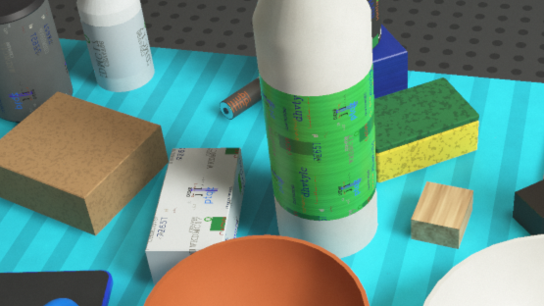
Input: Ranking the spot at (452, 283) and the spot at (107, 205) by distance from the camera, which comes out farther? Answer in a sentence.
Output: The spot at (107, 205) is the farther one.
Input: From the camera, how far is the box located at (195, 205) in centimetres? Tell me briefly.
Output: Around 71.2 centimetres.
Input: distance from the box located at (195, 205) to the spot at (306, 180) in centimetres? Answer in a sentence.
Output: I get 9.7 centimetres.
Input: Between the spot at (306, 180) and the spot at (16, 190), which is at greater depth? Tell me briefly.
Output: The spot at (16, 190), I'd say.
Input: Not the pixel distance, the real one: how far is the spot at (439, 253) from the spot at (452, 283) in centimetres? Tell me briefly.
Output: approx 9.2 centimetres
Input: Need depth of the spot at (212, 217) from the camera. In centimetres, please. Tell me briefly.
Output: About 70.0 centimetres.
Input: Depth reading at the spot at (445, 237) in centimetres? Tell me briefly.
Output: Looks like 70.1 centimetres.
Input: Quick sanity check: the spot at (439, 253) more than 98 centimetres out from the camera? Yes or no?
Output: no
